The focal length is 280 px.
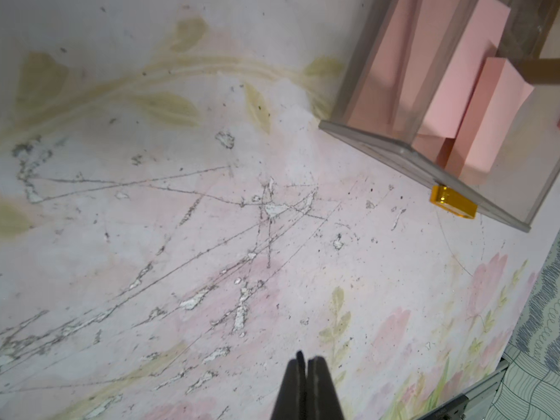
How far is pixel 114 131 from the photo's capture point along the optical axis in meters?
0.127

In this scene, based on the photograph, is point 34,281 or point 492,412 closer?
point 34,281

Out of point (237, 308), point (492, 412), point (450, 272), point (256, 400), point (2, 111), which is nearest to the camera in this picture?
point (2, 111)

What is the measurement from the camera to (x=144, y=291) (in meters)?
0.154

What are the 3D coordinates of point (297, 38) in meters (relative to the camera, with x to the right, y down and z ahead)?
(0.010, -0.085, 0.151)

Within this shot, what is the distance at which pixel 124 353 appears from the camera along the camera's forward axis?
15.9cm

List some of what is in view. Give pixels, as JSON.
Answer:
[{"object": "open drawer", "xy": [388, 144]}]

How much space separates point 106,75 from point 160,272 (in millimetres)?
88

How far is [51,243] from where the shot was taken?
0.129 m

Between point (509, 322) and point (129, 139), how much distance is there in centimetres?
68.0

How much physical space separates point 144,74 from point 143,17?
0.020 metres

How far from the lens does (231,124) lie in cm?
14.9

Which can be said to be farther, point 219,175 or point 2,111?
point 219,175

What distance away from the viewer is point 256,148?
6.27 inches

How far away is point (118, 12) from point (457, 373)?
0.589m

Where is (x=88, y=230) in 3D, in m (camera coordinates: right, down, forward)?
(-0.084, 0.009, 0.134)

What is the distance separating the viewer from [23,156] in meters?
0.117

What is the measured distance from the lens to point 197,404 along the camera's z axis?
0.193m
